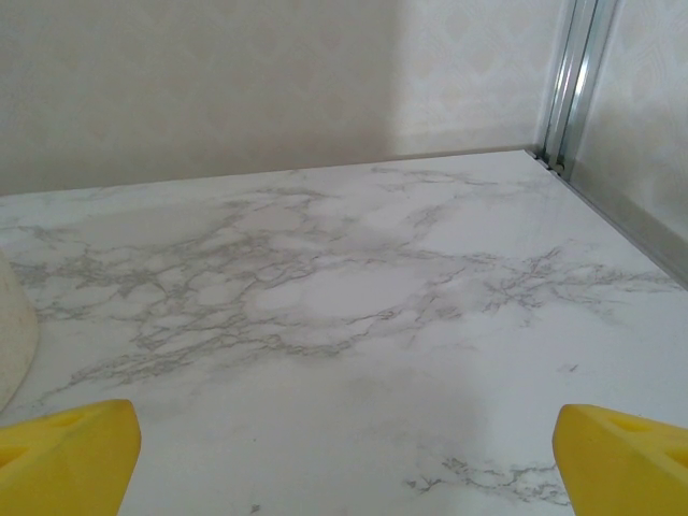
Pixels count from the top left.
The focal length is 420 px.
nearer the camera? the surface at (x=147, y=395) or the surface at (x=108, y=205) the surface at (x=147, y=395)
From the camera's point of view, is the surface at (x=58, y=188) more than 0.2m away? yep
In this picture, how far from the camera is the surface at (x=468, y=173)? about 0.427m
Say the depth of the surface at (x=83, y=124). about 0.443m
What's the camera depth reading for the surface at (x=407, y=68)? about 0.442m
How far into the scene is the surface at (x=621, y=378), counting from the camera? about 0.219m
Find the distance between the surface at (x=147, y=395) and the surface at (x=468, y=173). about 0.346m
